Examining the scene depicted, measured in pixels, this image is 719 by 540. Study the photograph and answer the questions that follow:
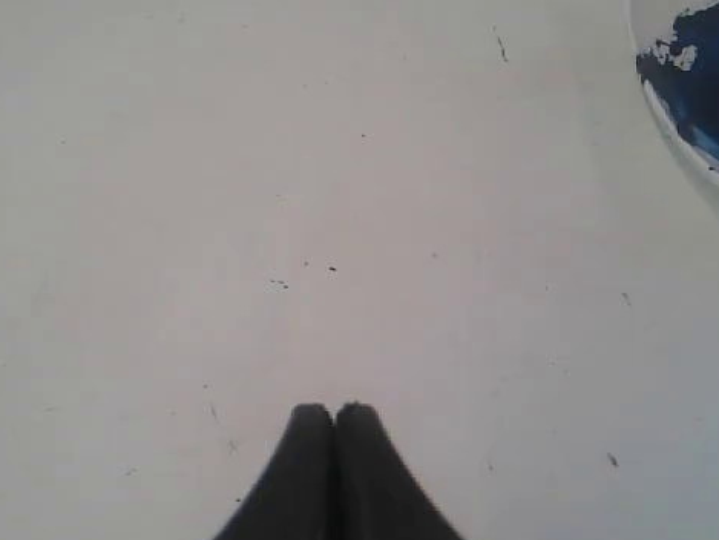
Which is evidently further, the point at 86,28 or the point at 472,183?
the point at 86,28

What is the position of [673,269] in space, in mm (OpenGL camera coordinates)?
(126, 0, -311)

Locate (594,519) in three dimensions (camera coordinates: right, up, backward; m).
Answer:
(0.071, -0.075, -0.235)

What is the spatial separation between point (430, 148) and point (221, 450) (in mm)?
186

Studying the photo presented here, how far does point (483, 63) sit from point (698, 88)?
0.108 meters

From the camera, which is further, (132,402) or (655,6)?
(655,6)

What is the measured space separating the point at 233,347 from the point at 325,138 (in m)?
0.136

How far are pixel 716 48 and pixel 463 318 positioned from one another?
9.27 inches

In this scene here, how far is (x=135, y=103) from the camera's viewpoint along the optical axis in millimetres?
404

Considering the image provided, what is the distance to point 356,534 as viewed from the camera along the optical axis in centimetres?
8.2

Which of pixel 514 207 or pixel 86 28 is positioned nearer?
pixel 514 207

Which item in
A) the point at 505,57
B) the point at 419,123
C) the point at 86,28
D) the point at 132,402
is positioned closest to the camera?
the point at 132,402

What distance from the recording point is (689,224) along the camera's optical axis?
0.329 meters

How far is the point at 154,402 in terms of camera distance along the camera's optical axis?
26.8 centimetres

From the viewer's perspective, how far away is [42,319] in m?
0.298

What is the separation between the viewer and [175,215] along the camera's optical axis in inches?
13.41

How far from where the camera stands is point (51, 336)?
11.47 inches

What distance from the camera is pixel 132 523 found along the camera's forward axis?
235 mm

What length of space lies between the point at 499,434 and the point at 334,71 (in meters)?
0.240

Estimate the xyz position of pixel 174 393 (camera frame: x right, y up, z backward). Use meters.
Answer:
(-0.067, -0.045, -0.271)

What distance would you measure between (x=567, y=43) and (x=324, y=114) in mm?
149

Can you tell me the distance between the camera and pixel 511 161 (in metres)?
0.361

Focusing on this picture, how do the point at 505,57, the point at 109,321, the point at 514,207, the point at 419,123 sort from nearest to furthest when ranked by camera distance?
the point at 109,321
the point at 514,207
the point at 419,123
the point at 505,57
